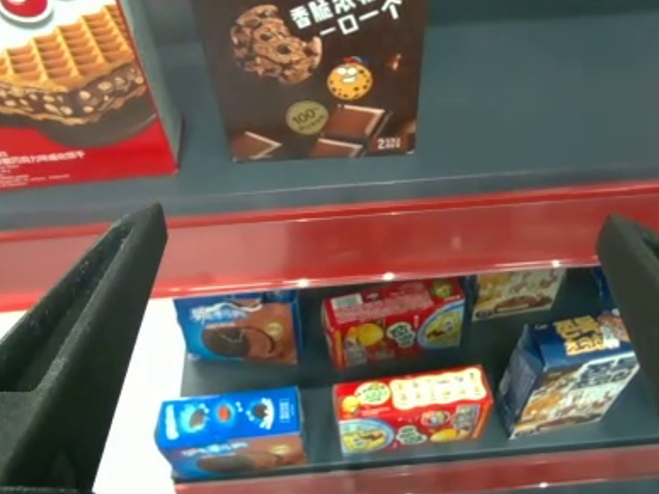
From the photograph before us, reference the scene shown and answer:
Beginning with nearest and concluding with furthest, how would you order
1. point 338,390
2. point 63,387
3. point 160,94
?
point 63,387
point 160,94
point 338,390

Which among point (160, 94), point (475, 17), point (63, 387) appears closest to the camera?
point (63, 387)

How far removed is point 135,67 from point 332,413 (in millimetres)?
412

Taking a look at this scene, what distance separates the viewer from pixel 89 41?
201 mm

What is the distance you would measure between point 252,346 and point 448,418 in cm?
20.9

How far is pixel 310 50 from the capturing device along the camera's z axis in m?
0.205

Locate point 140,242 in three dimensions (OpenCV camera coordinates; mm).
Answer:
(-38, -1, 113)

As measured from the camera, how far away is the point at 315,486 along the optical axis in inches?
20.32

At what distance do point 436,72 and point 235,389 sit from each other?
40.0 centimetres

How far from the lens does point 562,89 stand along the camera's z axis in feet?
0.884

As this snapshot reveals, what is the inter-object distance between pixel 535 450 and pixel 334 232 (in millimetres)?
388

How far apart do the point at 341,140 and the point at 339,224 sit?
0.117 feet

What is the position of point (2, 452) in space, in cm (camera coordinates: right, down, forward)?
(-4.2, 2.6, 7.0)

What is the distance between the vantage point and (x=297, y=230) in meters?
0.239

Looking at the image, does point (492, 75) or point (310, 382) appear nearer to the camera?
point (492, 75)

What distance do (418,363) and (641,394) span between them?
223 millimetres

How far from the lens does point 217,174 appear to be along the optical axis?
0.248 m

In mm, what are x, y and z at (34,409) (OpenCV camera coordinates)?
(-40, 22, 76)

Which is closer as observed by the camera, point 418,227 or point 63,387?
point 63,387

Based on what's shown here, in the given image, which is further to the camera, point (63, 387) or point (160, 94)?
point (160, 94)

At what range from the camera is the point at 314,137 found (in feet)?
0.780

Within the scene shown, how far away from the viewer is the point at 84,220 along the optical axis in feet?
0.790

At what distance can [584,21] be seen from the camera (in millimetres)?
304
